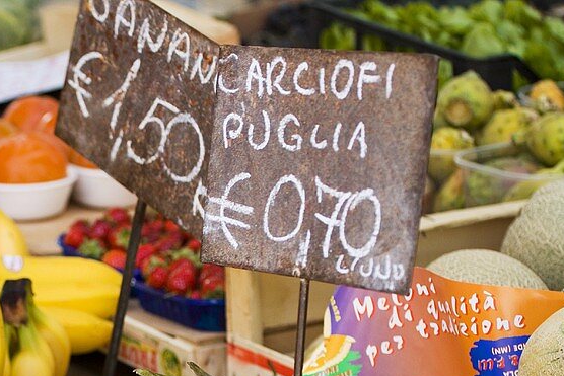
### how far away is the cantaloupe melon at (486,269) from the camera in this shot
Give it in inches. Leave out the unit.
65.8

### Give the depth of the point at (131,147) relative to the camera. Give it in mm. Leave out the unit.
1689

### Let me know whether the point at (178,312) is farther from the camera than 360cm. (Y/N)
N

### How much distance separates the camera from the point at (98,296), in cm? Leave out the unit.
195.6

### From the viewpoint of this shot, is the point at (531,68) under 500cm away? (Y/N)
Y

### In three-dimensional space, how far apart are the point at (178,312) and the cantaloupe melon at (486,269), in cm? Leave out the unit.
34.5

